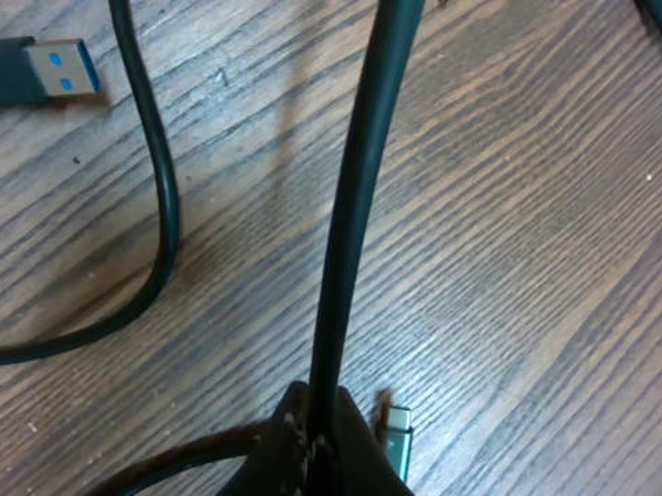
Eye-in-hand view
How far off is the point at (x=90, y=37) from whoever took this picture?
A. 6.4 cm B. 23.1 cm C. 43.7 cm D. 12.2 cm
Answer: D
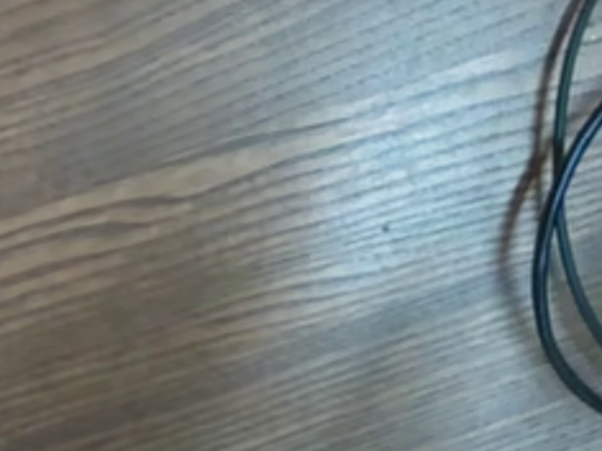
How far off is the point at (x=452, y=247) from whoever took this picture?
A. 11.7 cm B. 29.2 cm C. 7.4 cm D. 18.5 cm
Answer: B
